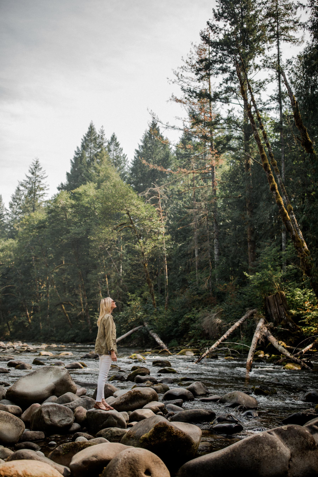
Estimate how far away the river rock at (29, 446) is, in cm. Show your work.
Edges: (14, 447), (41, 448)
True size ≈ 32.6 cm
Apparent size = √((41 − 14)² + (448 − 447)²) = 27 px
Focal length ≈ 330 px
Depth = focal length × true size / apparent size = 330 × 32.6 / 27 = 398.4 cm
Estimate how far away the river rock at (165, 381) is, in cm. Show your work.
Edges: (158, 380), (173, 380)
True size ≈ 37.7 cm
Apparent size = 173 − 158 = 15 px
Depth = focal length × true size / apparent size = 330 × 37.7 / 15 = 829.4 cm
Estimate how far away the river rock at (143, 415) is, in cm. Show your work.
Edges: (128, 421), (153, 412)
True size ≈ 41.1 cm
Apparent size = √((153 − 128)² + (421 − 412)²) = 27 px
Depth = focal length × true size / apparent size = 330 × 41.1 / 27 = 502.3 cm
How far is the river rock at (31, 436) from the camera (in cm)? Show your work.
Edges: (20, 437), (45, 436)
True size ≈ 33.5 cm
Apparent size = √((45 − 20)² + (437 − 436)²) = 25 px
Depth = focal length × true size / apparent size = 330 × 33.5 / 25 = 442.2 cm
